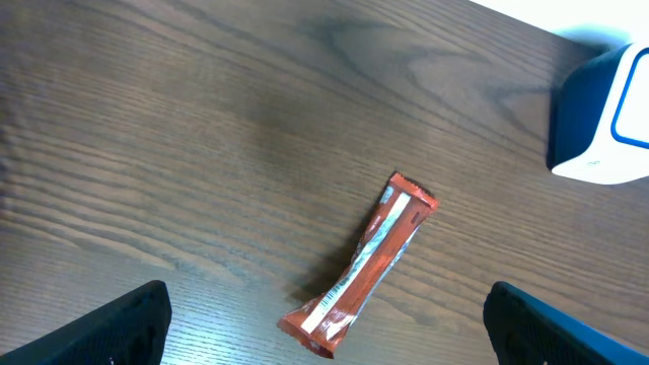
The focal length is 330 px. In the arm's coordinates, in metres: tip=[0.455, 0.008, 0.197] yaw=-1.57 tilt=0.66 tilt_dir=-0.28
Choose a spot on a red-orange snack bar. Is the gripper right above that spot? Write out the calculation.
Red-orange snack bar: pixel (316, 323)
Where the gripper would land: (277, 258)
Offset right in the image ≈ 0.030 m
Offset up in the image ≈ -0.048 m
Image right, in the arm's axes = (cos(yaw), sin(yaw)) = (cos(-1.57), sin(-1.57)) = (0.001, -1.000)
Image up, in the arm's axes = (-sin(yaw), cos(yaw)) = (1.000, 0.001)
Move = offset right · image right + offset up · image up = 0.030 · (0.001, -1.000) + (-0.048) · (1.000, 0.001) = (-0.048, -0.030) m
New position = tip + move = (0.455, 0.008) + (-0.048, -0.030) = (0.407, -0.022) m
Distance to move = √((-0.048)² + (-0.030)²) = 0.057 m
Lined up (within 0.02 m)? 0.057 ≥ 0.02, so no
